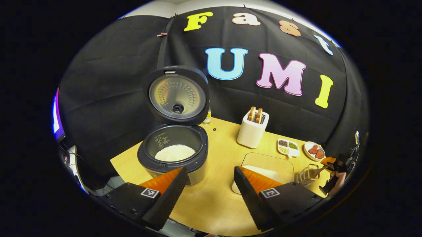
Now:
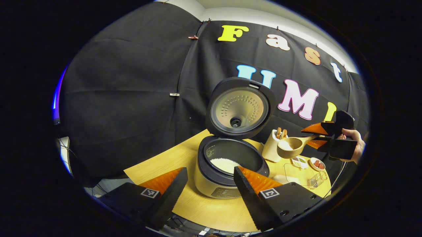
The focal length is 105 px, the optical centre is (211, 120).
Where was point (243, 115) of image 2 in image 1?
[182, 101]
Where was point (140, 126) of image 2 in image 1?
[129, 124]
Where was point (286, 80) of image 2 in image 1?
[261, 54]
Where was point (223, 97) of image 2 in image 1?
[154, 87]
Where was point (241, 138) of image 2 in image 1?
[192, 123]
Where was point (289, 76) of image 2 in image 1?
[265, 49]
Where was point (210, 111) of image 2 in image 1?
[151, 101]
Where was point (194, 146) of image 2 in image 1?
hidden
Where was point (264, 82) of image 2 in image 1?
[236, 59]
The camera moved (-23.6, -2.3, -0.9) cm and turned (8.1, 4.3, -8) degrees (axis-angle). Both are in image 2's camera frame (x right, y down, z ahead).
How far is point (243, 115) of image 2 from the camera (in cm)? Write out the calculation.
Match in image 1: (182, 101)
Lens distortion: small
Without the rotation = (182, 101) rotated by (-8.1, -4.3, 8) degrees = (176, 111)
Parallax in x = 176 - 243 = -67 px
Pixels from centre = 176 - 211 = -35 px
Depth = (focal length × move right - pixels from centre × move ahead) / parallax = (105 × (-23.6) - (-35) × (-0.9)) / (-67) = (-2478 - 31.5) / (-67) = -2509.5 / (-67) = 37.5 cm
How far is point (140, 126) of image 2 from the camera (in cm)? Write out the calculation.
Match in image 1: (129, 124)
Lens distortion: too large to triangulate
Estimated depth ≈ 68.0 cm
